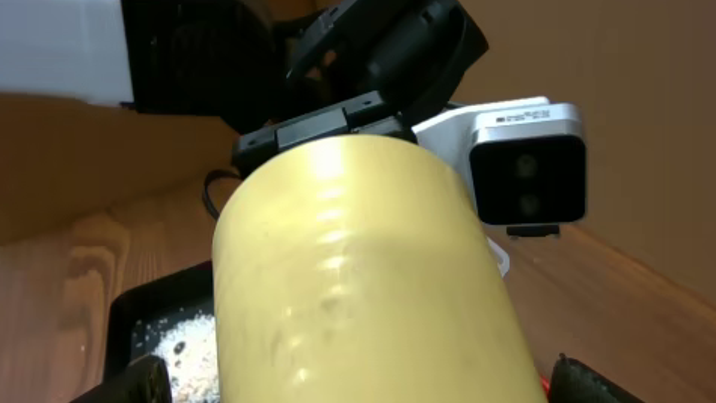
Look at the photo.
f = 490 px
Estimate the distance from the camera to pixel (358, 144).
~10.6 cm.
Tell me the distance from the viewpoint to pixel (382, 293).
~8.1 cm.
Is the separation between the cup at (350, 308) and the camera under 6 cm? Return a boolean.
False
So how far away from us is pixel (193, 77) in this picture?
~22.3 cm.
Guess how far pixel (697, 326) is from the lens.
~45.9 cm.
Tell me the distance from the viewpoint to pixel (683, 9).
~39.6 cm.
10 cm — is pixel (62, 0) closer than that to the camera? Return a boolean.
False
